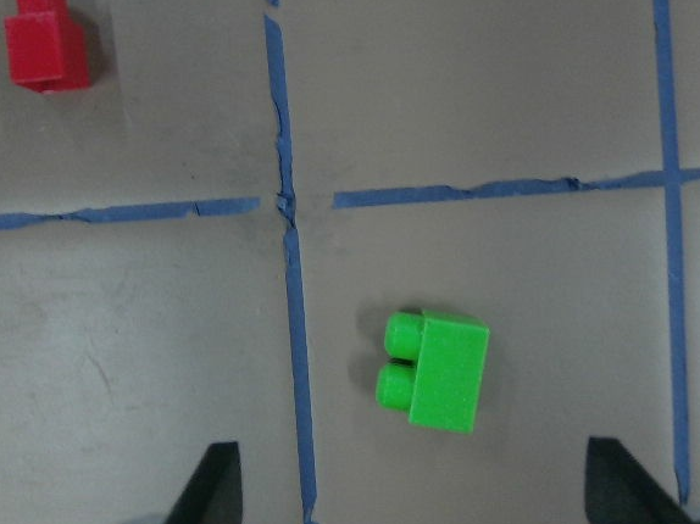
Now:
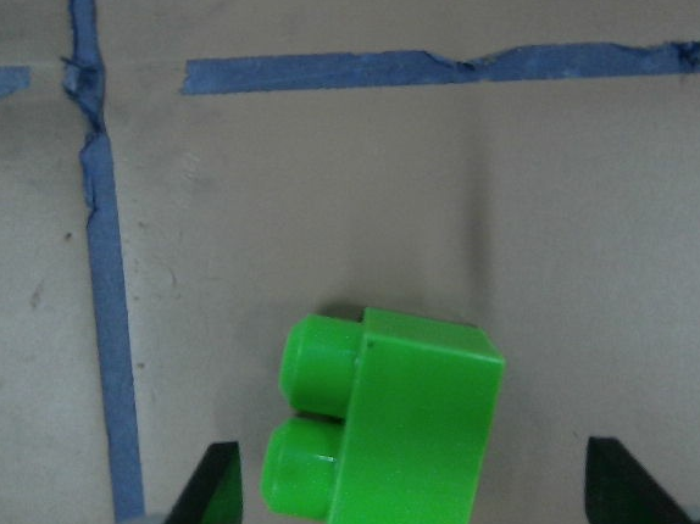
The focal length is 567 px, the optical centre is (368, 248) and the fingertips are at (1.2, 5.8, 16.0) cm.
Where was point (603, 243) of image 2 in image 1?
[537, 275]
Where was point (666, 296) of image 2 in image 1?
[571, 301]
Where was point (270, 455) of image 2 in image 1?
[380, 379]
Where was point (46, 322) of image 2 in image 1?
[265, 321]
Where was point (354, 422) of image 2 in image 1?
[421, 360]
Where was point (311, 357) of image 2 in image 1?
[400, 331]
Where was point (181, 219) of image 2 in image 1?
[331, 268]
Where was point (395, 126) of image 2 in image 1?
[434, 221]
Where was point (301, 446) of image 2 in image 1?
[395, 374]
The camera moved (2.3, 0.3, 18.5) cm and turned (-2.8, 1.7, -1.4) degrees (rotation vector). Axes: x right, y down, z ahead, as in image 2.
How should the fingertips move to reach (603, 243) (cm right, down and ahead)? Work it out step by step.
Match in image 1: (537, 275)
Lens distortion: small
Corrected for the turn = (537, 275) rotated by (2.8, -1.7, 1.4) degrees = (518, 251)
Shift in x = 518 - 603 = -85 px
Pixels from centre = 518 - 368 = 150 px
Depth = (focal length * move right - pixels from centre * move ahead) / shift = (567 * 2.3 - 150 * 18.5) / (-85) = (1304.1 - 2775) / (-85) = -1470.9 / (-85) = 17.3 cm
Right of the camera = (x - centre x) * depth / focal length = (603 - 368) * 17.3 / 567 = 7.2 cm
Down from the camera = (y - centre y) * depth / focal length = (243 - 248) * 17.3 / 567 = -0.2 cm
From the fingertips = (right, down, depth) - fingertips = (7.2, -0.2, 17.3) - (1.2, 5.8, 16.0) = (6.0, -6.0, 1.3) cm
Would closing now pinch that exact spot? no
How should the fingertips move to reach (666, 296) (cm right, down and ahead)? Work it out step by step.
Match in image 1: (571, 301)
Lens distortion: small
Corrected for the turn = (571, 301) rotated by (2.8, -1.7, 1.4) degrees = (551, 277)
Shift in x = 551 - 666 = -115 px
Pixels from centre = 551 - 368 = 183 px
Depth = (focal length * move right - pixels from centre * move ahead) / shift = (567 * 2.3 - 183 * 18.5) / (-115) = (1304.1 - 3385.5) / (-115) = -2081.4 / (-115) = 18.1 cm
Right of the camera = (x - centre x) * depth / focal length = (666 - 368) * 18.1 / 567 = 9.5 cm
Down from the camera = (y - centre y) * depth / focal length = (296 - 248) * 18.1 / 567 = 1.5 cm
From the fingertips = (right, down, depth) - fingertips = (9.5, 1.5, 18.1) - (1.2, 5.8, 16.0) = (8.3, -4.3, 2.1) cm
Would closing now pinch that exact spot? no
